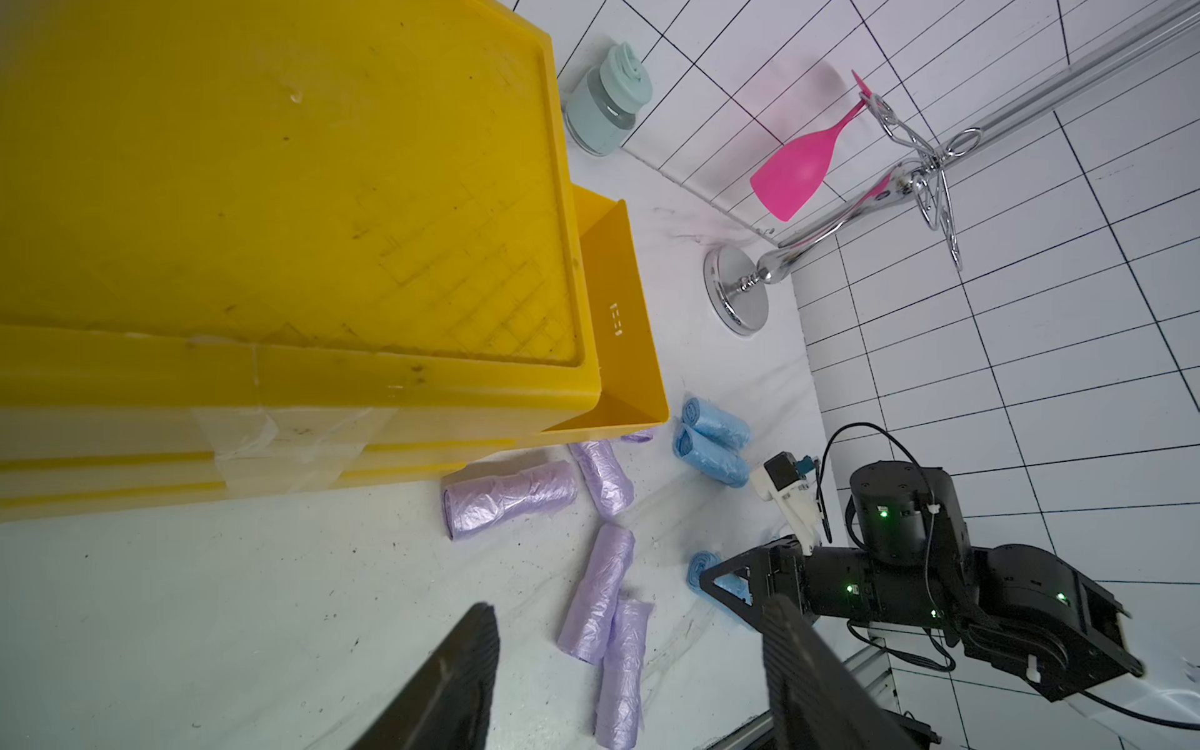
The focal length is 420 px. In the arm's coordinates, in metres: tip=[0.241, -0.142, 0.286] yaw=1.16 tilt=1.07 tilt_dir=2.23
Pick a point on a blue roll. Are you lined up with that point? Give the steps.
Blue roll: at (710, 420)
Going straight down, the gripper lands at: (354, 587)
Offset right in the picture: about 0.349 m
Offset up in the picture: about 0.171 m
Picture right, in the arm's axes = (cos(yaw), sin(yaw)) = (cos(1.16), sin(1.16)) = (0.399, 0.917)
Picture up, in the arm's axes = (-sin(yaw), cos(yaw)) = (-0.917, 0.399)
Move = offset right * picture right + offset up * picture up = 0.349 * (0.399, 0.917) + 0.171 * (-0.917, 0.399) = (-0.018, 0.388) m
New position = tip + move = (0.241, -0.142) + (-0.018, 0.388) = (0.223, 0.246) m
Length of the move = sqrt((-0.018)^2 + 0.388^2) = 0.388 m
Lined up (within 0.02 m)? 0.388 >= 0.02, so no
